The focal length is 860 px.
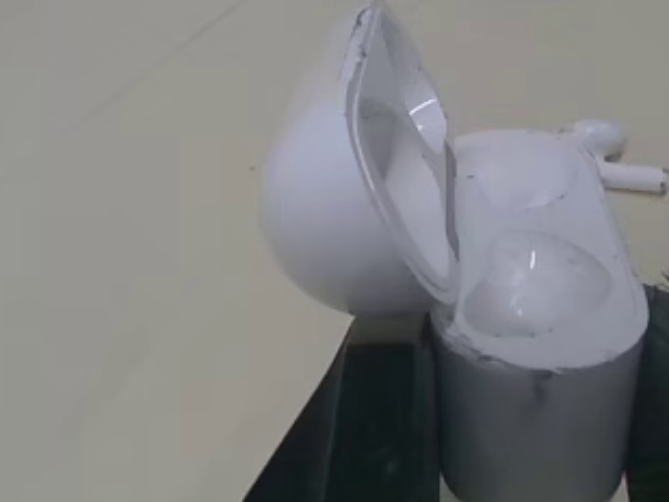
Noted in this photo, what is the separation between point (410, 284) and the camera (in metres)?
0.077

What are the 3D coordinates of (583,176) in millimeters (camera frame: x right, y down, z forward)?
(28, -8, 92)

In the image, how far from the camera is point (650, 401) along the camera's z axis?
73 mm

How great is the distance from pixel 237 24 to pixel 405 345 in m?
0.266

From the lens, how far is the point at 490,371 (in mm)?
73

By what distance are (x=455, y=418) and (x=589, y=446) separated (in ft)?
0.042

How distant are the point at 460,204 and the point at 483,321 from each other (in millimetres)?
17

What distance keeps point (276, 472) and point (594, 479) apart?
32 millimetres

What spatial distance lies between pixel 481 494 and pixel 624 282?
0.025m

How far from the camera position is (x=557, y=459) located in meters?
0.077

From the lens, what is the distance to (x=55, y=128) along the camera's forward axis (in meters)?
0.291

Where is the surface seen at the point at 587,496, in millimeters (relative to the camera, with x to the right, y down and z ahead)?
(25, 24, 81)

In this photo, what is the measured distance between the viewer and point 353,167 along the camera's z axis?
74 millimetres

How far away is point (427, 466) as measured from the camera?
6.5 centimetres

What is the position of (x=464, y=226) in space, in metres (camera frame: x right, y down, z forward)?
(0.013, -0.003, 0.085)

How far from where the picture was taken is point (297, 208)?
0.077m

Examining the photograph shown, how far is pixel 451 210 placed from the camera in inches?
3.39

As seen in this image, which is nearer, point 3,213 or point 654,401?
point 654,401
